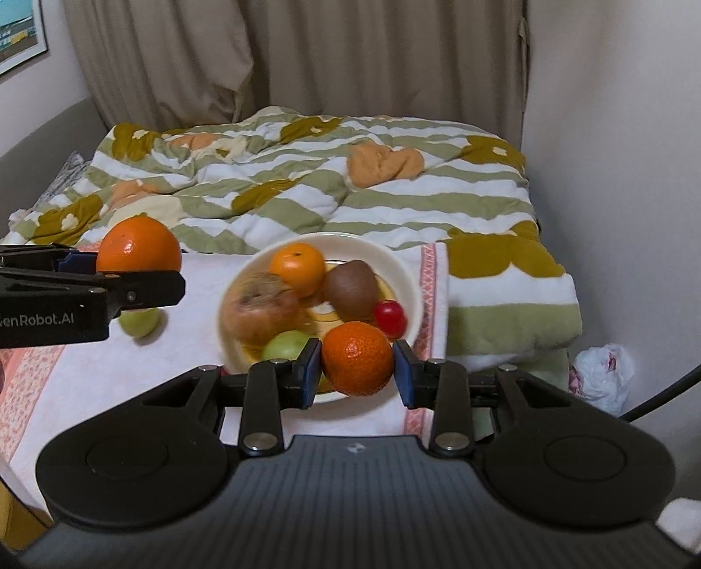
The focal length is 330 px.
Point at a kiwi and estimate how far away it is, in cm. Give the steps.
Pixel: (351, 289)
Opposite edges: (326, 301), (377, 284)
Span in the image = sqrt((377 - 326)^2 + (301 - 284)^2) = 54 px
Real span: about 5.1 cm
Distance from the camera = focal length * real span / span in the image = 330 * 5.1 / 54 = 31.2 cm
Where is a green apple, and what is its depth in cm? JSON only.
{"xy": [137, 323], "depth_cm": 30.2}
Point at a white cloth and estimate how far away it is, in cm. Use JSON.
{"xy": [93, 378], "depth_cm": 28.3}
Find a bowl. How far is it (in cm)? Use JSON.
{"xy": [398, 283], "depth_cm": 33.0}
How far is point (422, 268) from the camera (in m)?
0.377
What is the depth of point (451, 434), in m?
0.060
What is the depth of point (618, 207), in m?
0.530
